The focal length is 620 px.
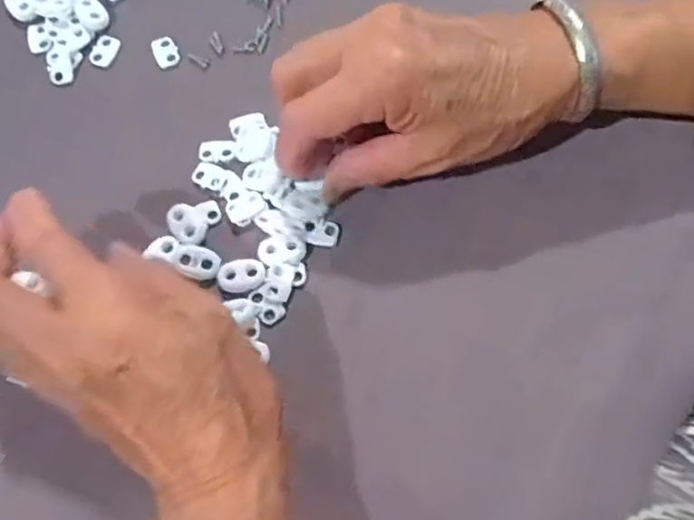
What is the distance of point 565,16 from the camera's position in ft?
0.825

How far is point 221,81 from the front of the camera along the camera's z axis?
329 mm

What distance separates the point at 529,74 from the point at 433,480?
17.6cm

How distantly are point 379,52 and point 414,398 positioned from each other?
14.9 centimetres

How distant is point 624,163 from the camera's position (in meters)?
0.319

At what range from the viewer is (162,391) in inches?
8.62

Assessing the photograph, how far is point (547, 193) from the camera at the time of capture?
0.318m

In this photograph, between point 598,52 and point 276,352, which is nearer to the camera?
point 598,52

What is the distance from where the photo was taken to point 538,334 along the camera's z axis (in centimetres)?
28.4

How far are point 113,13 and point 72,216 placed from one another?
0.123 m

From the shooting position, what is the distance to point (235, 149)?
313 millimetres

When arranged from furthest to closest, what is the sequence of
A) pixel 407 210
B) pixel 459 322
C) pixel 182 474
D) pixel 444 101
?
pixel 407 210, pixel 459 322, pixel 444 101, pixel 182 474

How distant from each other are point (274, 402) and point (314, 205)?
0.325ft

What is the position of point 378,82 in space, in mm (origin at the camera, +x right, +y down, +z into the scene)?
(12, -69, 242)

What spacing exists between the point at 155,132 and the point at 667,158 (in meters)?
0.266

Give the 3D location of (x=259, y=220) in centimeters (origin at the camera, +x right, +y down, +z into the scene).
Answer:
(-4.2, -1.9, 29.5)

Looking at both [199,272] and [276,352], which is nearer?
[199,272]

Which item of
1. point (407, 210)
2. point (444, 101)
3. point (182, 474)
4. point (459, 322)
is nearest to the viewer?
point (182, 474)

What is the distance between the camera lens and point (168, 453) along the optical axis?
8.87 inches

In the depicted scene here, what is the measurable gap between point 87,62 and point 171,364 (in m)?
0.202

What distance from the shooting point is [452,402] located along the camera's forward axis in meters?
0.279

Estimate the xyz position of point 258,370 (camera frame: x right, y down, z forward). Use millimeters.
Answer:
(-34, 43, 241)

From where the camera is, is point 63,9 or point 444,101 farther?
point 63,9
